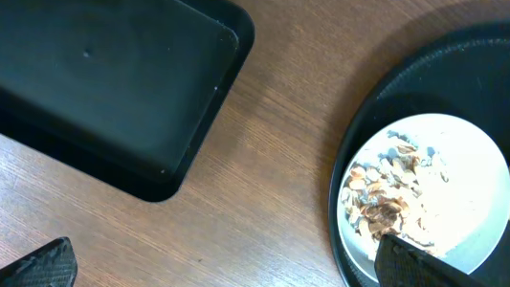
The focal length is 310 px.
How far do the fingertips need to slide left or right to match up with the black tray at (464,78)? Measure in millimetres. Right: 250 mm
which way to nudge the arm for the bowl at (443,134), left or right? Right
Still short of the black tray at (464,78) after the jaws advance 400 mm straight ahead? No
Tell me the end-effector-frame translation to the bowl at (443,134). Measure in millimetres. Right: 225 mm, down: 61 mm, forward: 224 mm
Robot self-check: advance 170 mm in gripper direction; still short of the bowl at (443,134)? Yes
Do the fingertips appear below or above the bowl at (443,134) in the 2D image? Below
